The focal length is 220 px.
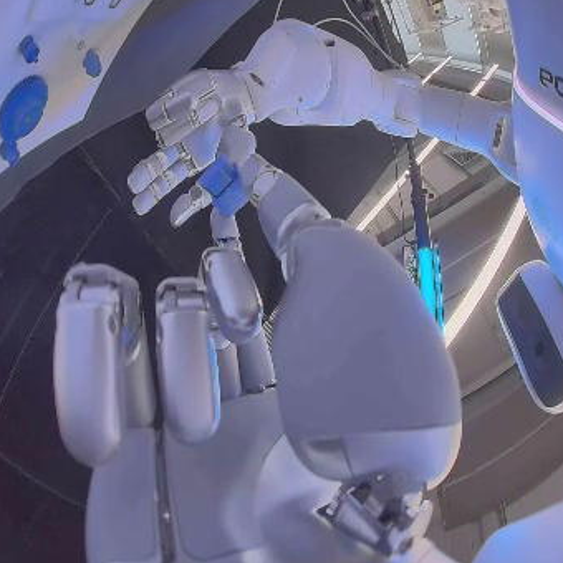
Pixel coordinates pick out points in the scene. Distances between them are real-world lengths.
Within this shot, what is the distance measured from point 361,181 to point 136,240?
127.9 cm

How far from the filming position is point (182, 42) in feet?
1.090

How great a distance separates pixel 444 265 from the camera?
244.8 cm

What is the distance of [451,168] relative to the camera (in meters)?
2.590

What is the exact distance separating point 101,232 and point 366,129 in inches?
55.31

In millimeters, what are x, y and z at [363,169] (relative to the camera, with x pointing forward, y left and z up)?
(1277, -520, 558)

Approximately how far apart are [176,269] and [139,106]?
1.957ft

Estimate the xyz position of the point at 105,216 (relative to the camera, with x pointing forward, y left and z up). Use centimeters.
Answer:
(67.2, 67.0, 18.5)

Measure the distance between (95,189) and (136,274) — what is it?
0.315m

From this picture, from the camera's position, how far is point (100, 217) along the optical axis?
659mm

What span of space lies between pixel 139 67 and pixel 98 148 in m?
0.542

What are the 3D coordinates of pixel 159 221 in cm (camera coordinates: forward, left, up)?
(83.3, 50.8, 19.5)

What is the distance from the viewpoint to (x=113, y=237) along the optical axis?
2.317 feet

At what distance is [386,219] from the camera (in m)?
3.025

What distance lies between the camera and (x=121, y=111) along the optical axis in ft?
1.201

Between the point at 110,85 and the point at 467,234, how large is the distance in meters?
3.444

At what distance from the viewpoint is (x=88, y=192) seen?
24.02 inches

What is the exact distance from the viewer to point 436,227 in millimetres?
2674
